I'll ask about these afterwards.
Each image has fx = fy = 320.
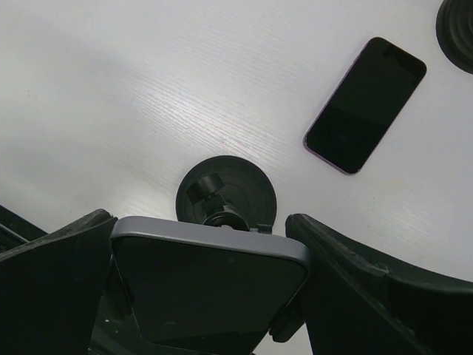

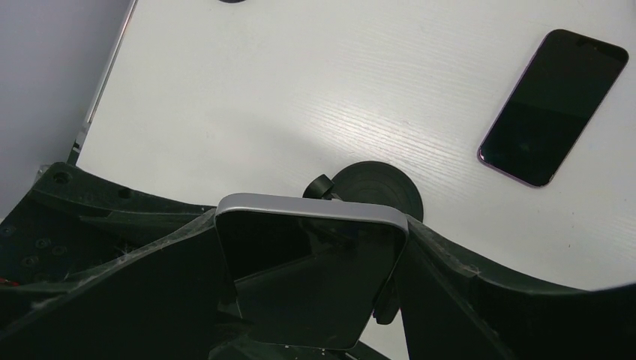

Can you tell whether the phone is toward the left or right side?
Right
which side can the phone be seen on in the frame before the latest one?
Right
